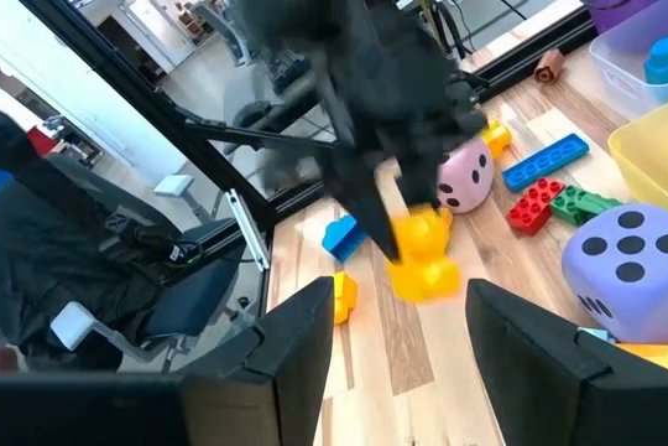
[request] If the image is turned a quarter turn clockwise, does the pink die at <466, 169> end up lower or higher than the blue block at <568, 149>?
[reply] higher
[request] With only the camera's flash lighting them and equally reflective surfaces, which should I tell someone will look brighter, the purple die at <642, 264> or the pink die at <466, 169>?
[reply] the purple die
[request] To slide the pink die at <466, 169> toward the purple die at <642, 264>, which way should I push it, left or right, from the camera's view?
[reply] right
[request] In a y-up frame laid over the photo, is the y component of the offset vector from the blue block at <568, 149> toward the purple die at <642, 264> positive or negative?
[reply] negative
